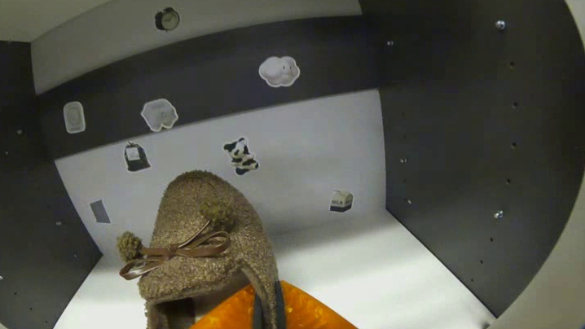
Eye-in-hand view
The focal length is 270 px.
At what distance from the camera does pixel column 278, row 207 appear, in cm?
approximately 37.8 centimetres
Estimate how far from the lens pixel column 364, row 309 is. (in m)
approximately 0.231 metres
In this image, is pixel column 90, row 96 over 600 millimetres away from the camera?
no
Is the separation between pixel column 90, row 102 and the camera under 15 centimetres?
no
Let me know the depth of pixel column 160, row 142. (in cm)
approximately 31.2 centimetres
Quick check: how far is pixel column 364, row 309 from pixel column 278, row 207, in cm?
approximately 20.6 centimetres
